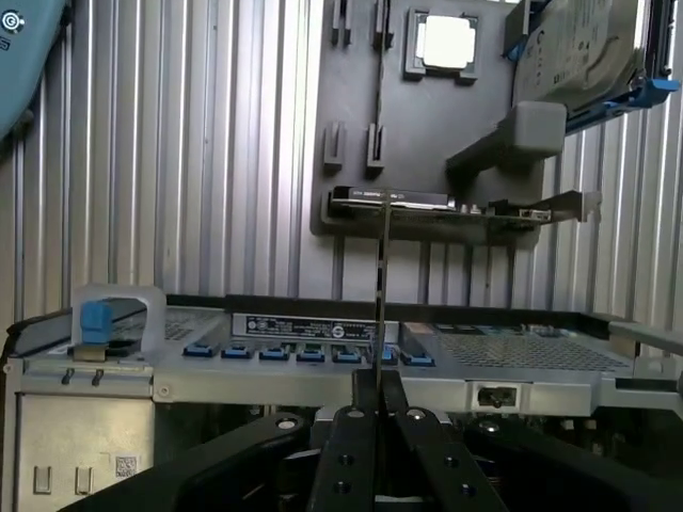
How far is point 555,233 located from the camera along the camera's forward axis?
1.272 feet

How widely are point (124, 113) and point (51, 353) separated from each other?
0.763 feet

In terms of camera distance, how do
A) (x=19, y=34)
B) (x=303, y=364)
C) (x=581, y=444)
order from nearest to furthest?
(x=303, y=364), (x=19, y=34), (x=581, y=444)

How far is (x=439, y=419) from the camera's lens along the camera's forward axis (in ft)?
0.36

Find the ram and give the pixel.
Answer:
(380,288)

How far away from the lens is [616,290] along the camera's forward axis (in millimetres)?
394

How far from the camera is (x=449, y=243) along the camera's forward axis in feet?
1.26

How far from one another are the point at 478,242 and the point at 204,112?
27.0 cm

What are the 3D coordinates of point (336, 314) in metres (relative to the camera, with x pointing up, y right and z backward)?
(-0.046, -0.003, -0.365)

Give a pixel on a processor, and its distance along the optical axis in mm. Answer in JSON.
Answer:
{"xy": [446, 42], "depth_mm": 352}

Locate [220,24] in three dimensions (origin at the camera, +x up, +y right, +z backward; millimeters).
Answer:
(207, -105, -364)

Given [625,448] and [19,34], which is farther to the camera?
[625,448]

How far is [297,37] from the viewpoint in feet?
1.21

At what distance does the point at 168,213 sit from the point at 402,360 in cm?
24.4

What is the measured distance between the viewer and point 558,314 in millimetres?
371

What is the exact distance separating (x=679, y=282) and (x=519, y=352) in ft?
0.80

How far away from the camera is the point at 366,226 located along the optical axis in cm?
36.3

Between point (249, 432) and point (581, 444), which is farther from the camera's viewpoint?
point (581, 444)

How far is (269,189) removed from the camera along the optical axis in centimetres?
37.1
